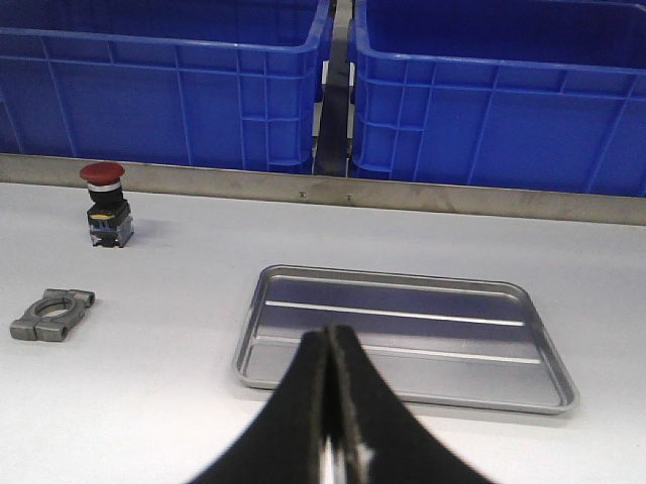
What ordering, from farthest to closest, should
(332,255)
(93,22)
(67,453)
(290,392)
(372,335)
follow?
(93,22)
(332,255)
(372,335)
(67,453)
(290,392)

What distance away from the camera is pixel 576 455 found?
29.8 centimetres

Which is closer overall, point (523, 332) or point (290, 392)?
point (290, 392)

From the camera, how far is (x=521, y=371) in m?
0.356

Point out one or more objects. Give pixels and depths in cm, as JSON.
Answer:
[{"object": "tray", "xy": [404, 337], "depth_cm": 38.1}]

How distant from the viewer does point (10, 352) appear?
0.348 metres

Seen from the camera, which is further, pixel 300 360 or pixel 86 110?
pixel 86 110

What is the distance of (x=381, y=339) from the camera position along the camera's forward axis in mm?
378

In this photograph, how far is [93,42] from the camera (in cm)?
49.0

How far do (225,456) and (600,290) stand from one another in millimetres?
464

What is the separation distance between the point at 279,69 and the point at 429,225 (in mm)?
229

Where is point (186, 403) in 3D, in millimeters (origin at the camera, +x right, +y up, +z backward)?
(-89, -109, -316)

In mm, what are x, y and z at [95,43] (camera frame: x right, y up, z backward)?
(-228, 185, -491)

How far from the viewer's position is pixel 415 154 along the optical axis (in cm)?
54.1

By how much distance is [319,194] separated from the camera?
56.7 centimetres

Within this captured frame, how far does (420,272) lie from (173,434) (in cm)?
25.9

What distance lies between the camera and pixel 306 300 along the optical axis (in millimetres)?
414

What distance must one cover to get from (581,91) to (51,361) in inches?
20.11
